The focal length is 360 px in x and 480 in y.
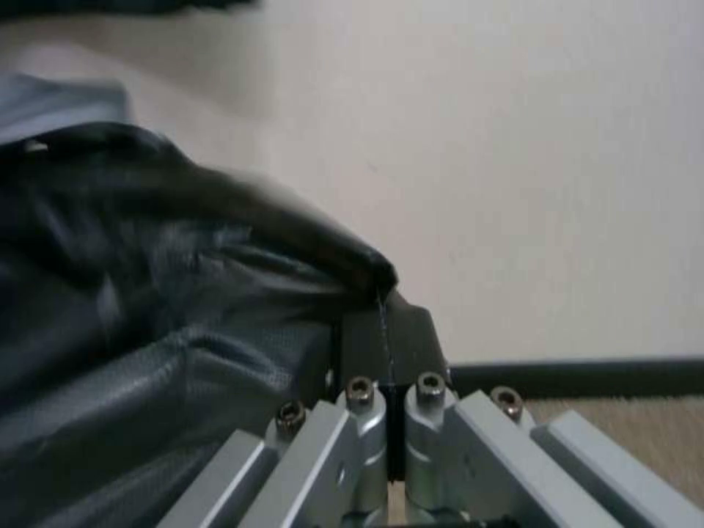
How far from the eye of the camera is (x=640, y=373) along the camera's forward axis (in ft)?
1.493

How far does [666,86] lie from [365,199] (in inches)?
11.28

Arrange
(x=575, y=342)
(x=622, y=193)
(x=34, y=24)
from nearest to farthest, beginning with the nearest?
(x=34, y=24) < (x=622, y=193) < (x=575, y=342)

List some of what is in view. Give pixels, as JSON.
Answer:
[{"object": "trash bag", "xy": [183, 309]}]

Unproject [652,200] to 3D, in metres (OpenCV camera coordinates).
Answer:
(0.324, -0.054, 0.379)

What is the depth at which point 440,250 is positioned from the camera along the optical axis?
1.333ft

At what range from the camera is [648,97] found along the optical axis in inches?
12.82

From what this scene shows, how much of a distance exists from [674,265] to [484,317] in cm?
22.5

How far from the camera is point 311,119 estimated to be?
1.084ft

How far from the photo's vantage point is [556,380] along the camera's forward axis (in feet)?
1.521

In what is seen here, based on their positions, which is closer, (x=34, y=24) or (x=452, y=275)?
(x=34, y=24)

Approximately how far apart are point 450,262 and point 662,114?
22.3 cm

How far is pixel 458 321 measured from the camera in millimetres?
461

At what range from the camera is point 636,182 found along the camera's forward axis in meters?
0.368

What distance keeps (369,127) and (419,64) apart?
6.0 centimetres

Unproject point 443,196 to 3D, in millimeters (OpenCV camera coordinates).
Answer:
(96, -55, 372)

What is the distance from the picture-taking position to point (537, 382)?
1.530 ft

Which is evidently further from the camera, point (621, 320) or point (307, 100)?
point (621, 320)
